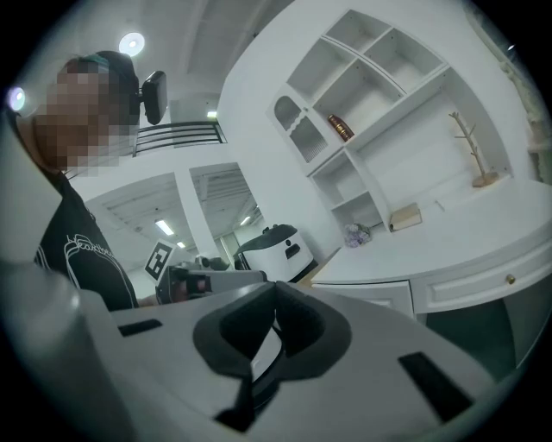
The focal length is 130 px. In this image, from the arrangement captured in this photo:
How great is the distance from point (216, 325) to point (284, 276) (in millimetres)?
752

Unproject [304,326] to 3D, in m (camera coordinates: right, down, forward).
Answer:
(0.017, 0.068, 0.067)

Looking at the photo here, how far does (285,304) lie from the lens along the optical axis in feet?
0.279

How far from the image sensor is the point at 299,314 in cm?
7.1

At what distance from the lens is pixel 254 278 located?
0.525ft

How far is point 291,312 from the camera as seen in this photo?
0.255 feet

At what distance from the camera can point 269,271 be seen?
2.380 ft

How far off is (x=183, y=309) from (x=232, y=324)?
0.093 ft

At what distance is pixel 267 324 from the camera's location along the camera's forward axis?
0.086 m

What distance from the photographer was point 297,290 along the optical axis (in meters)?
0.084

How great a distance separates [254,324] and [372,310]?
0.239ft

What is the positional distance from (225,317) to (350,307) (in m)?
0.067

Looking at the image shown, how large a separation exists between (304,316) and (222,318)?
0.153 ft

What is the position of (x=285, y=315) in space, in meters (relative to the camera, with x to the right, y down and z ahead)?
(0.007, 0.073, 0.085)

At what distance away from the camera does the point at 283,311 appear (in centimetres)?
8.7

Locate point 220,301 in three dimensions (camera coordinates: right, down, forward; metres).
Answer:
(-0.034, 0.049, 0.066)

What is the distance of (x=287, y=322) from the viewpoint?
83 millimetres
